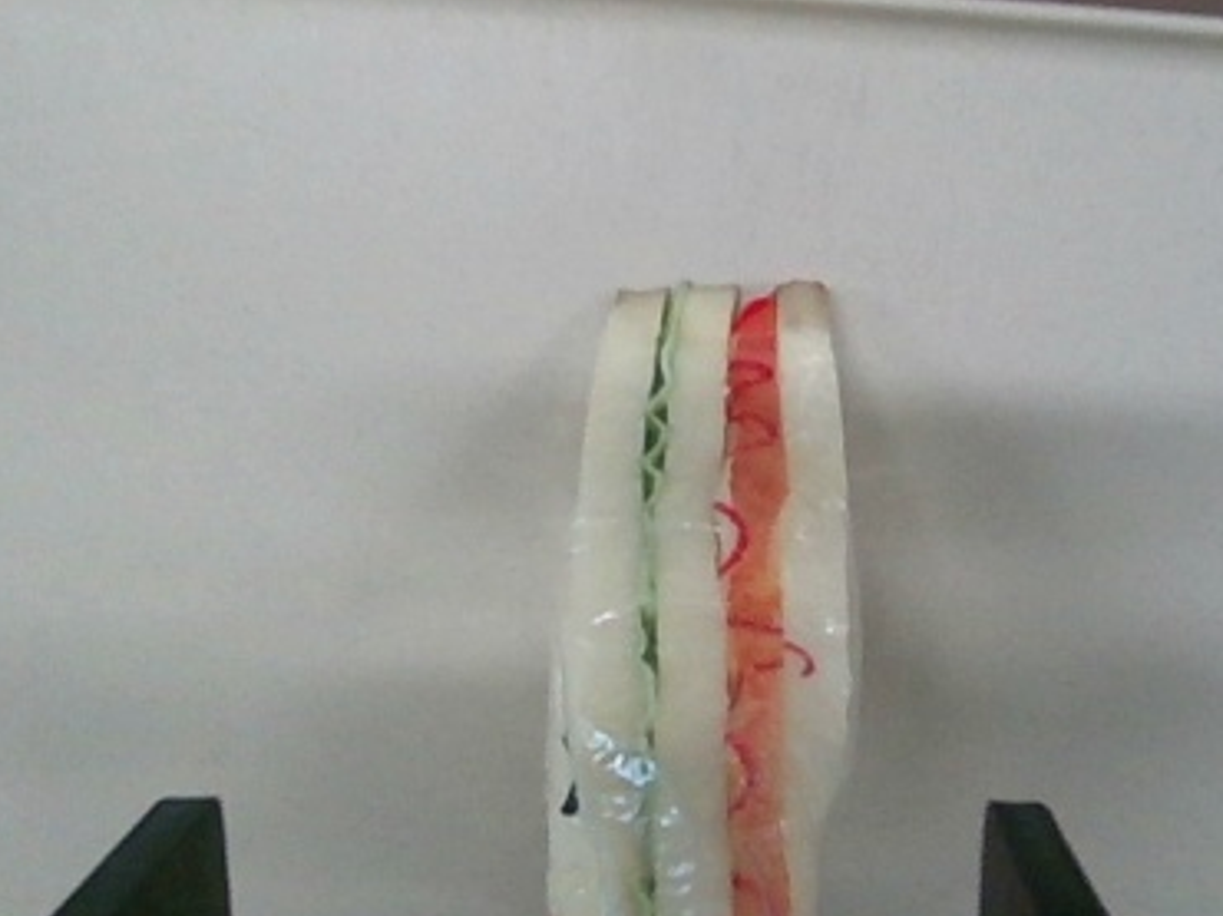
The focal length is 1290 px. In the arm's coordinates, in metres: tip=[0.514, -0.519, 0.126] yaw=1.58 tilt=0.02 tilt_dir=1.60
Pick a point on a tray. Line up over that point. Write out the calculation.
Tray: pixel (176, 272)
Going straight down, the gripper lands at: (631, 641)
Error right in the image ~ -0.096 m
Error up in the image ~ 0.063 m
Image right, in the arm's axes = (cos(yaw), sin(yaw)) = (cos(1.58), sin(1.58)) = (-0.009, 1.000)
Image up, in the arm's axes = (-sin(yaw), cos(yaw)) = (-1.000, -0.009)
Move = error right * image right + error up * image up = -0.096 * (-0.009, 1.000) + 0.063 * (-1.000, -0.009) = (-0.062, -0.097) m
Target = tip + move = (0.514, -0.519) + (-0.062, -0.097) = (0.452, -0.616) m
Length of the move = sqrt((-0.062)**2 + (-0.097)**2) = 0.115 m
Lined up already (within 0.02 m)? 0.115 >= 0.02, so no
